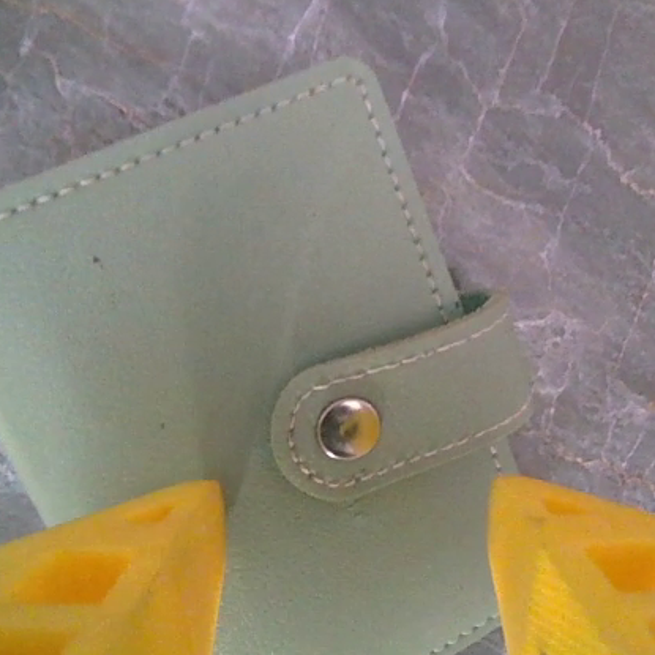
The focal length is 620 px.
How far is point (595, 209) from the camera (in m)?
0.118
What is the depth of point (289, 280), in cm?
9.7
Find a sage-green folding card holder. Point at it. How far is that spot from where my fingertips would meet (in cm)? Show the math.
Where the fingertips would meet: pixel (354, 504), depth ≈ 9.3 cm
Sage-green folding card holder: pixel (153, 310), depth ≈ 9.2 cm
Forward = object depth - fingertip depth = 9.2 - 9.3 = -0.1 cm
Right of the fingertips ≈ -3.0 cm
Down from the fingertips ≈ -3.0 cm
Straight-line distance = √(forward² + right² + down²) = √((-0.1)² + (-3.0)² + (-3.0)²) = 4.2 cm
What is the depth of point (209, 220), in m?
0.093
